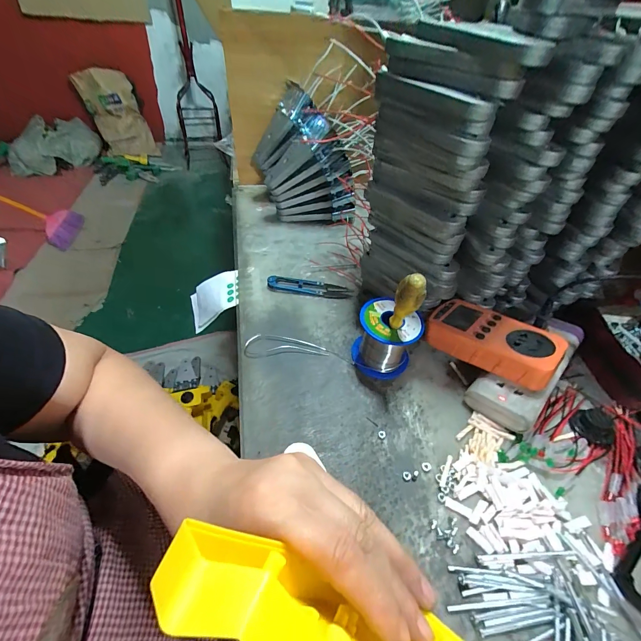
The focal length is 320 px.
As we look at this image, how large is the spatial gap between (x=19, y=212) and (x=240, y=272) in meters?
1.826

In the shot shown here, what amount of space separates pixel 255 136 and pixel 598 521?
678mm

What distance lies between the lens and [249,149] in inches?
23.66

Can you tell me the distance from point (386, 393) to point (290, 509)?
0.699 ft

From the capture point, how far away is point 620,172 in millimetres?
320

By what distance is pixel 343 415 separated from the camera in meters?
0.321

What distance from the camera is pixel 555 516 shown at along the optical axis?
266 millimetres

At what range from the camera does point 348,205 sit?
545mm

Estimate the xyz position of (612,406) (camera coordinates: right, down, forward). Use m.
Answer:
(0.312, 0.092, 0.342)

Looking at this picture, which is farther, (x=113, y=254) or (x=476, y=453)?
(x=113, y=254)

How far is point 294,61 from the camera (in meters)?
0.531

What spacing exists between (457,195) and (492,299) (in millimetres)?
151

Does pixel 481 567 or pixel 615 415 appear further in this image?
pixel 615 415

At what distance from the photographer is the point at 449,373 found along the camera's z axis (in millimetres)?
367

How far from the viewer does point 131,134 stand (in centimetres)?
219.1

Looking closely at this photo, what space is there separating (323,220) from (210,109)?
2.109 meters

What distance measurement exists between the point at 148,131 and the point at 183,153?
0.308 m

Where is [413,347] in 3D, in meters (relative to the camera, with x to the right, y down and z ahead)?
(0.114, 0.032, 0.389)

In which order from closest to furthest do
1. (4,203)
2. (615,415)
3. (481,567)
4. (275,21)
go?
(481,567)
(615,415)
(275,21)
(4,203)

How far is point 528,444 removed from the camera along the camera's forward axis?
0.992ft

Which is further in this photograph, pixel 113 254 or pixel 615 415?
pixel 113 254

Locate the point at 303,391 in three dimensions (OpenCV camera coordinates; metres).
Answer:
(-0.018, 0.075, 0.338)

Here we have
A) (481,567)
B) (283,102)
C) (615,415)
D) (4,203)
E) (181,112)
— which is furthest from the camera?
(181,112)
